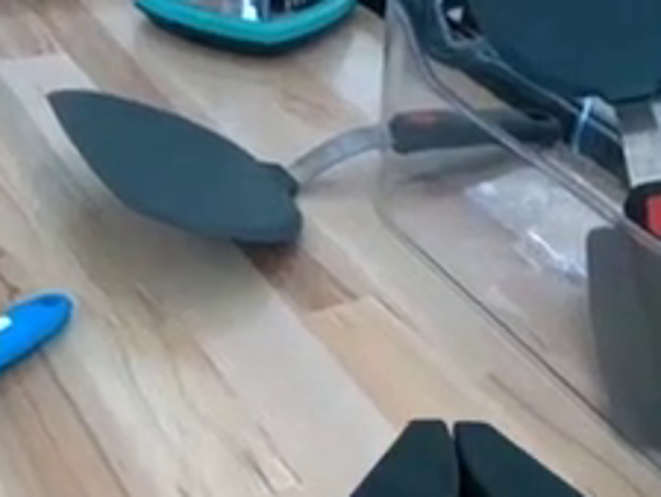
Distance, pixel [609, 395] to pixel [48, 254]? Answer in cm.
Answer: I get 23.8 cm.
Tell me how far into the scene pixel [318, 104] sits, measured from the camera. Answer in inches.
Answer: I'd say 22.0 in.
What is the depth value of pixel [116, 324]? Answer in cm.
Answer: Depth: 37.7 cm.
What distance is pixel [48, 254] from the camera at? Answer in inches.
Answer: 16.1 in.
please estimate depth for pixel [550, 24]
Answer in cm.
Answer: Estimated at 40.8 cm.
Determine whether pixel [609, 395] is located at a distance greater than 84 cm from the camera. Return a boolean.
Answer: False
